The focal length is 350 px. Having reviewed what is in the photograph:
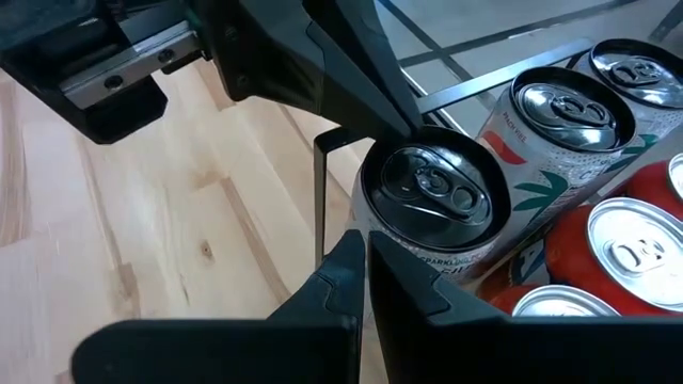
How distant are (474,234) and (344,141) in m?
0.069

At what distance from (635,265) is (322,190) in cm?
14.4

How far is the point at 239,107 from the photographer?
1.360 feet

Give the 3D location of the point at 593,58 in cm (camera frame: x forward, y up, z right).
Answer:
(17.6, 6.7, 13.1)

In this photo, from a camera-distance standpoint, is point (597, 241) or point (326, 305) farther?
point (597, 241)

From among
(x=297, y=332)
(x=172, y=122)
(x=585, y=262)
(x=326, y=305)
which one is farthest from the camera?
(x=172, y=122)

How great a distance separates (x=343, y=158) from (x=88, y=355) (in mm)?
352

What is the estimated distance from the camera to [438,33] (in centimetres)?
192.8

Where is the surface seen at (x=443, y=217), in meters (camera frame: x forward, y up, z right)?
(0.124, -0.010, 0.037)

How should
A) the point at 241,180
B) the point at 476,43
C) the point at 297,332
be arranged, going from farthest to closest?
1. the point at 476,43
2. the point at 241,180
3. the point at 297,332

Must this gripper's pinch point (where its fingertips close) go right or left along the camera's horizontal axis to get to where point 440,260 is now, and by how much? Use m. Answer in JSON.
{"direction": "right", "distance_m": 0.025}

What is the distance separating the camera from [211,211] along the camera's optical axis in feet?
1.094

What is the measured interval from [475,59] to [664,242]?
6.227ft

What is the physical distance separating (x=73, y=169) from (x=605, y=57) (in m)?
0.448

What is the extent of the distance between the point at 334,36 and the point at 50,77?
9.7cm

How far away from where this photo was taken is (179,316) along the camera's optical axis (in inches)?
10.94

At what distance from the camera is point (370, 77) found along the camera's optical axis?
125mm

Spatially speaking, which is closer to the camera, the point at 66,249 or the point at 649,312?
the point at 649,312

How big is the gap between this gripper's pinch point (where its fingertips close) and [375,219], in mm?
15

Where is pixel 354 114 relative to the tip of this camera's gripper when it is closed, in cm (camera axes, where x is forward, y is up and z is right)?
(1.8, 4.6, -0.5)

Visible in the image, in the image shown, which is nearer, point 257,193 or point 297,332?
point 297,332

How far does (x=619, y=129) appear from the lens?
14.8 centimetres

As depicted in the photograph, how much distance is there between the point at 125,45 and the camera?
0.400 ft

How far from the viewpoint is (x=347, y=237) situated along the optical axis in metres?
0.097

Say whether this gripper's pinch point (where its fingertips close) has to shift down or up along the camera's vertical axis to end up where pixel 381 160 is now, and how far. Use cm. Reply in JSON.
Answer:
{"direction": "up", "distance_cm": 2.9}

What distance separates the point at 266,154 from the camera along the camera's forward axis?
1.238 ft

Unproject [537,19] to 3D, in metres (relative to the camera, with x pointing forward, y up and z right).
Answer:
(2.074, 1.026, 1.201)
